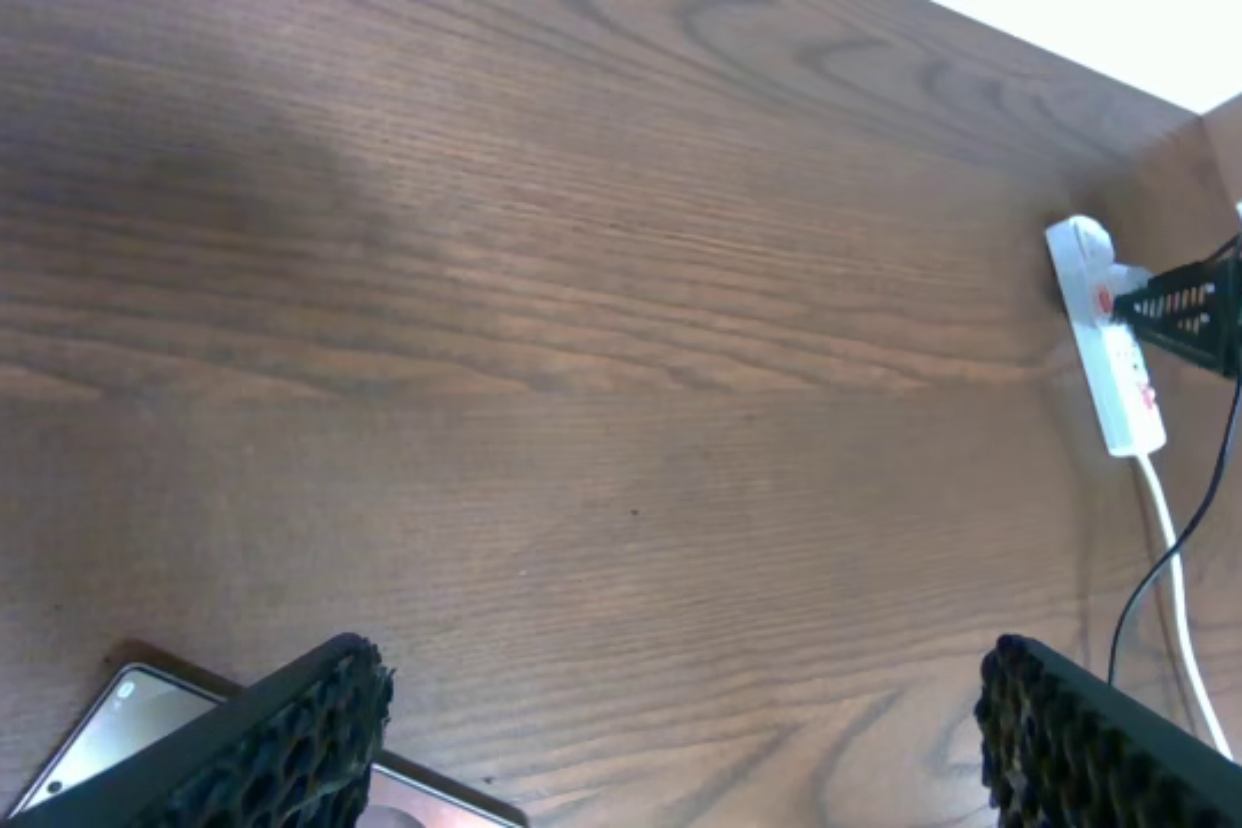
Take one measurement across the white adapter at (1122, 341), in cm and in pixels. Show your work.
Physical size ≈ 20.2 cm
Opposite edges: (1087, 217), (1154, 450)
Size in pixels = √((1154 - 1087)² + (450 - 217)²) = 242 px
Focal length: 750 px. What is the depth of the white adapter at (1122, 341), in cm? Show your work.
Distance from the camera = focal length × physical size / size in pixels = 750 × 20.2 / 242 = 62.6 cm
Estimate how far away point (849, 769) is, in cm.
39.5
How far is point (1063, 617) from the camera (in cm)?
52.6
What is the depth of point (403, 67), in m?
0.359
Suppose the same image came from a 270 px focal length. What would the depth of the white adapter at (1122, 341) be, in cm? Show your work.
Distance from the camera = focal length × physical size / size in pixels = 270 × 20.2 / 242 = 22.5 cm
